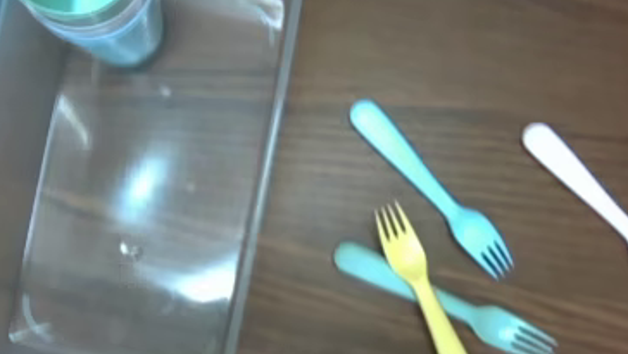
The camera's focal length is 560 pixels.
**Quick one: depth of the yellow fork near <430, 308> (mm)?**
About 387 mm.

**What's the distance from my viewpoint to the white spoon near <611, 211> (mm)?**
About 413 mm.

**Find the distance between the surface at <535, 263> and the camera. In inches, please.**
About 16.2 in.

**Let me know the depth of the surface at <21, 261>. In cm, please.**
About 38.7 cm.

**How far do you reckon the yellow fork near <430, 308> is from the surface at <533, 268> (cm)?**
About 8.3 cm.

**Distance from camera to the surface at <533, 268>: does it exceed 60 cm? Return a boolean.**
False

